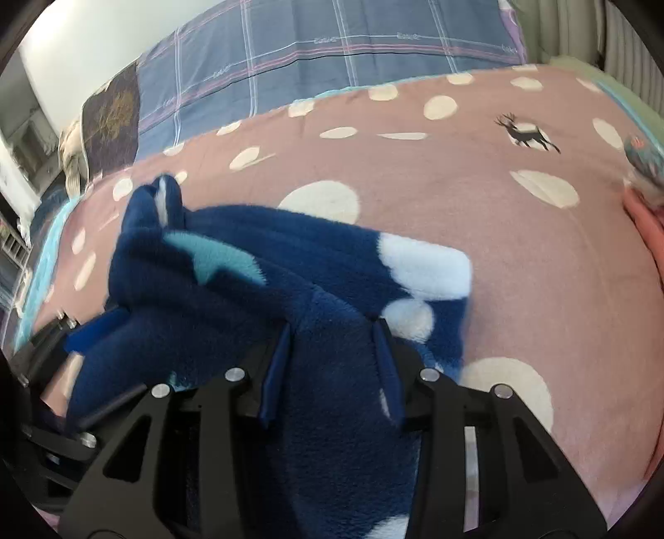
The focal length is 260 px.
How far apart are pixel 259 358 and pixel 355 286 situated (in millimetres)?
53

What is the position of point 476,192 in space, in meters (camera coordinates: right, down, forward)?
(0.105, -0.052, 0.160)

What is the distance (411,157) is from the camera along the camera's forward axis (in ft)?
0.715

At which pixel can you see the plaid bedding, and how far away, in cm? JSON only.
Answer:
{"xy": [332, 54], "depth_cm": 55.5}

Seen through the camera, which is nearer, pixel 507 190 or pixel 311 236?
pixel 311 236

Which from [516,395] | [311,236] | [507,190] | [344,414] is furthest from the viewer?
[507,190]

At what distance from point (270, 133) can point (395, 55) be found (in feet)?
1.499

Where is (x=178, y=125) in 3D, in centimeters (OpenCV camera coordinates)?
(-53.7, -48.2, 67.3)

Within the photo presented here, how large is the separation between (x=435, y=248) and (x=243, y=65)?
33.46 inches

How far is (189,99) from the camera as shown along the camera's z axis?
64.5 centimetres

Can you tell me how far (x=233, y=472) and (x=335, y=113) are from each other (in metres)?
0.572

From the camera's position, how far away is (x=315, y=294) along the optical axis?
112 mm

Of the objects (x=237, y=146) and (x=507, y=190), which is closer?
(x=507, y=190)

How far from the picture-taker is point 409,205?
0.560 feet

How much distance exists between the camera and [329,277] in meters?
0.119

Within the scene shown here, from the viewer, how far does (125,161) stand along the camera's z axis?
0.738 m

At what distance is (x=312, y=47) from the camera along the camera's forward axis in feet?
1.807

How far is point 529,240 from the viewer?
4.84 inches
